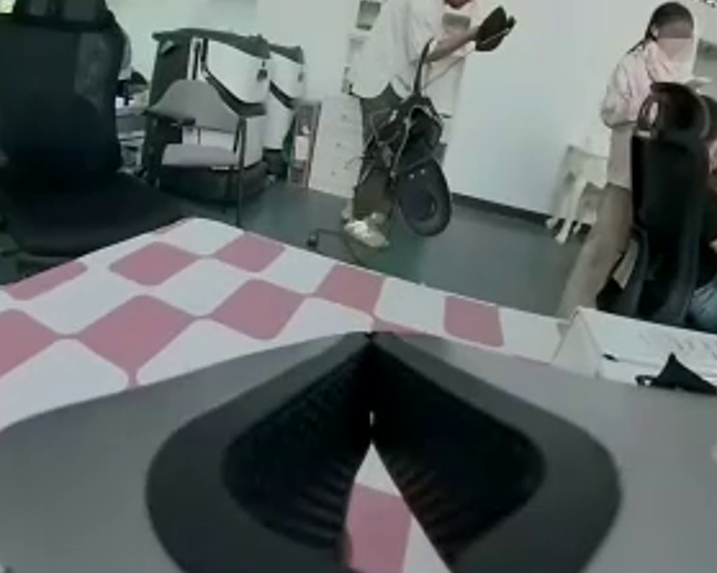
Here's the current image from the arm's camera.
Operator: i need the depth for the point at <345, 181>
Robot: 2.8 meters
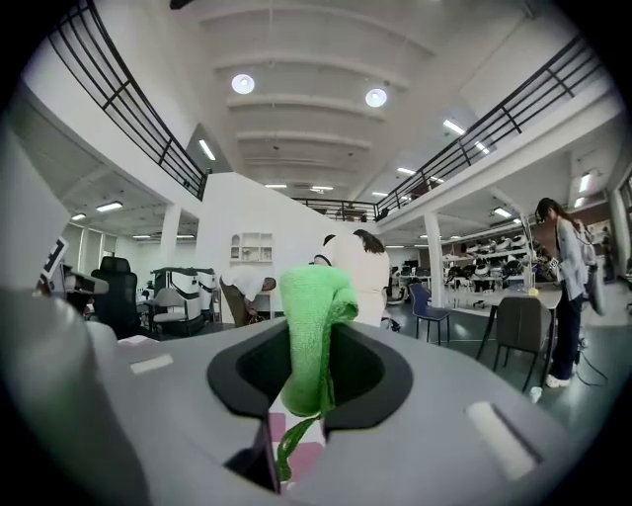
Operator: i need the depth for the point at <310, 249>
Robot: 3.5 meters
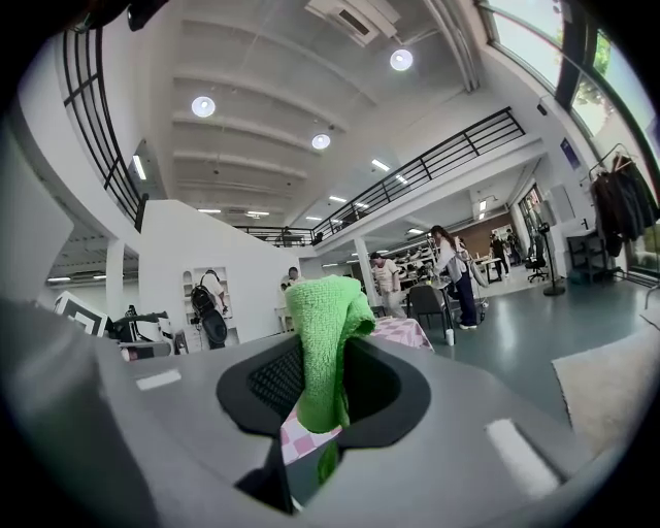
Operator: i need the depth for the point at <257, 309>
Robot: 3.4 meters
